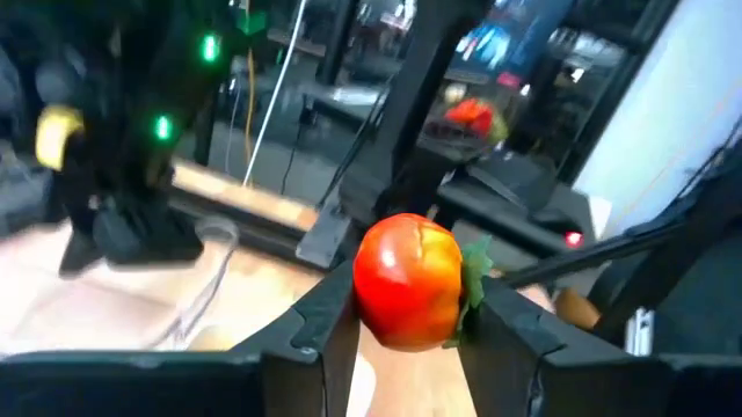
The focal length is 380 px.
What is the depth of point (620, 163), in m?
2.929
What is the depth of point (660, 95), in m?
2.723
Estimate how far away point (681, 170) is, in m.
2.652
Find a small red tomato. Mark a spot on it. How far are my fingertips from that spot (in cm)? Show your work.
Where the fingertips would meet: at (409, 278), depth ≈ 11.0 cm
Small red tomato: at (408, 258), depth ≈ 8.6 cm
Forward = object depth - fingertip depth = 8.6 - 11.0 = -2.4 cm
Right of the fingertips ≈ -0.2 cm
Down from the fingertips ≈ -0.9 cm
Distance = sqrt(forward^2 + right^2 + down^2) = sqrt((-2.4)^2 + (-0.2)^2 + (-0.9)^2) = 2.6 cm
